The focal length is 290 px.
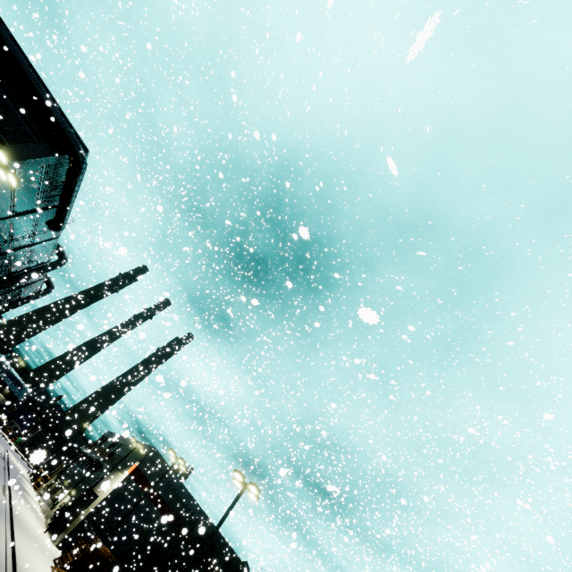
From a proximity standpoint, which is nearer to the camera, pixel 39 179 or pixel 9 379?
pixel 39 179

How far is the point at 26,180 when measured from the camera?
19844 mm

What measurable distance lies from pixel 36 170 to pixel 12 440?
80039mm

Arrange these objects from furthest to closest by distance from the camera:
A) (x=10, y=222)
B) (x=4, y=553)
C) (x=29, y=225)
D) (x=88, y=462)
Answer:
(x=88, y=462) > (x=29, y=225) > (x=10, y=222) > (x=4, y=553)

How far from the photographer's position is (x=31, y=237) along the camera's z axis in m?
27.9

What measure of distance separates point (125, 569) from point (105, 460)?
13.6 metres

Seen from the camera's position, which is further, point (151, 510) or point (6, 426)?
point (6, 426)

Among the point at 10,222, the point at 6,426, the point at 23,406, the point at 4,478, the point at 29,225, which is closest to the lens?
the point at 10,222

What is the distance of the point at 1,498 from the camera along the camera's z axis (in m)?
24.6

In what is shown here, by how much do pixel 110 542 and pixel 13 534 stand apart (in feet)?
47.7

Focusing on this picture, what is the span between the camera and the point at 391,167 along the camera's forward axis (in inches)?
66.6

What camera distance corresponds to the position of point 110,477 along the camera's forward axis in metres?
34.1

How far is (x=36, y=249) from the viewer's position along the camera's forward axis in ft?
103

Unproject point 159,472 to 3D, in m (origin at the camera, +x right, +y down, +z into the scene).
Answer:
(-15.24, 22.46, 34.47)

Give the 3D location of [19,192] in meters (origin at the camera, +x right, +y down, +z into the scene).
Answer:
(-19.21, -6.73, 20.59)

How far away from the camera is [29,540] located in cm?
2116

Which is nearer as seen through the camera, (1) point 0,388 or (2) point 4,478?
(2) point 4,478

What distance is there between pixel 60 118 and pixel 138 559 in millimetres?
42420

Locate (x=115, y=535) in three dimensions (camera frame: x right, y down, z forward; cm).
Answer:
(-1801, 2642, 3025)

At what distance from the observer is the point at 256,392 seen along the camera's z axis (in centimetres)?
1083

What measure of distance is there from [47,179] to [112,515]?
3366 cm

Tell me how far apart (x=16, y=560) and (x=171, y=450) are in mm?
10682

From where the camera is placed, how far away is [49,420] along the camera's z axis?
244 ft
